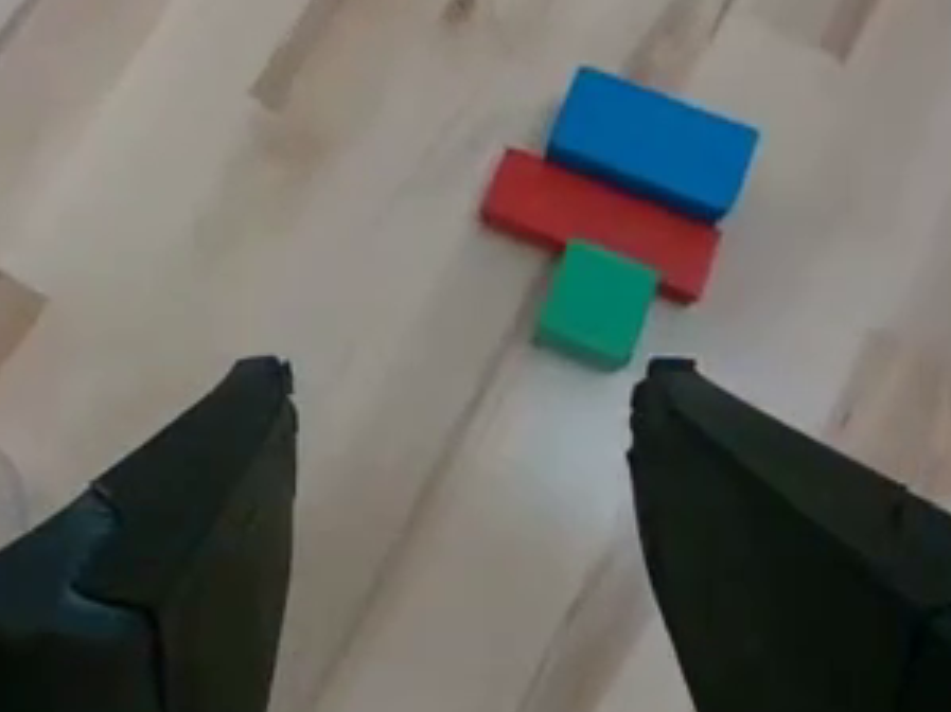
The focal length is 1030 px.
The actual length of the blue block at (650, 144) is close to 0.059 m.
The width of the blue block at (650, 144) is 0.033 m.
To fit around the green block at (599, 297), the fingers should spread 0.029 m.
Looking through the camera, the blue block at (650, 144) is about 0.319 m away.
